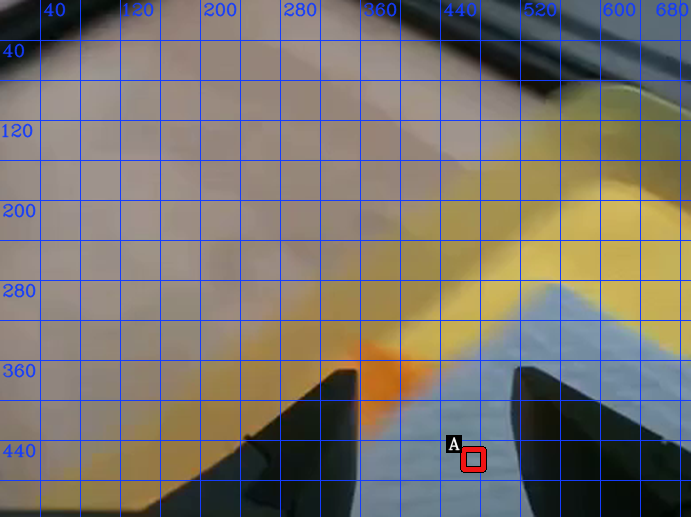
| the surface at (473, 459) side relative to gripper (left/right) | right |
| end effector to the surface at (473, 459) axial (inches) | 0.8 |
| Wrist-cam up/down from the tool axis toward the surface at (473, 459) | down |
